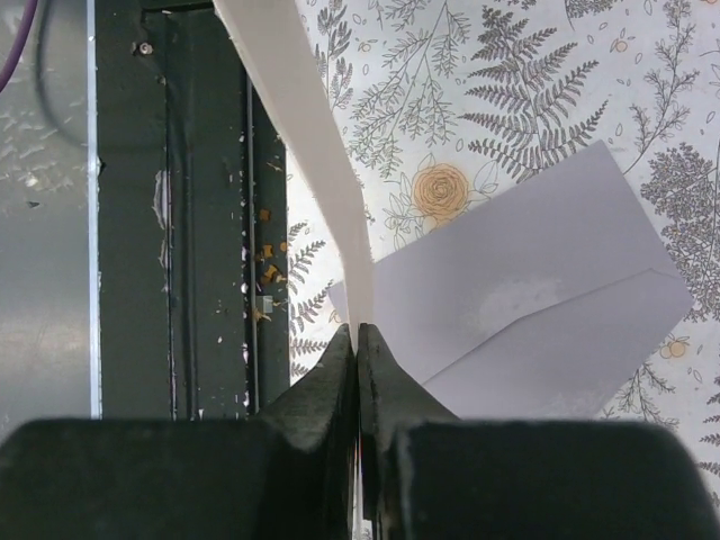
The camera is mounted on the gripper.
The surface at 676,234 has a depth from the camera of 32.8 cm.
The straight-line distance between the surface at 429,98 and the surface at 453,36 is 4.8 cm.
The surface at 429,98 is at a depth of 35.4 cm.
